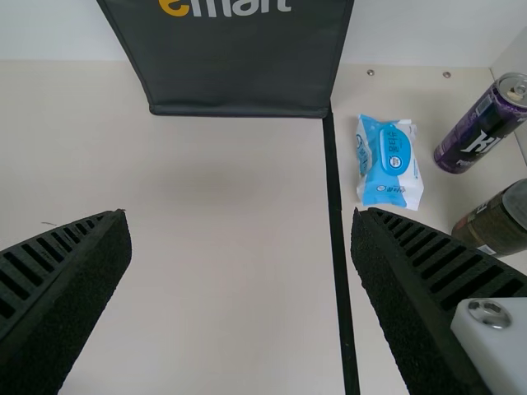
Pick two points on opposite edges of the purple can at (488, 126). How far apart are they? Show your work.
Real size ≈ 5.5 cm
Edges: (470, 108), (501, 139)
Size in pixels = √((501 - 470)² + (139 - 108)²) = 44 px
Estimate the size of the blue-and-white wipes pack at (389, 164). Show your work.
Real size ≈ 12.1 cm
Edges: (388, 122), (390, 203)
Size in pixels = √((390 - 388)² + (203 - 122)²) = 81 px
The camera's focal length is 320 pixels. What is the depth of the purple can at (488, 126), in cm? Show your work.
Distance from the camera = focal length × real size / size in pixels = 320 × 5.5 / 44 = 40.0 cm
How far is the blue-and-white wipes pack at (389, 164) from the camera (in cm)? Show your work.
Distance from the camera = focal length × real size / size in pixels = 320 × 12.1 / 81 = 47.8 cm
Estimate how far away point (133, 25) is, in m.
0.400
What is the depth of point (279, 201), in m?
0.479
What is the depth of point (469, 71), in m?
0.599
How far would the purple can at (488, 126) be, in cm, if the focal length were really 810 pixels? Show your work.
Distance from the camera = focal length × real size / size in pixels = 810 × 5.5 / 44 = 101.2 cm
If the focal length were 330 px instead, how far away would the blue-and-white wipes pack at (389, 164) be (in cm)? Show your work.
Distance from the camera = focal length × real size / size in pixels = 330 × 12.1 / 81 = 49.3 cm
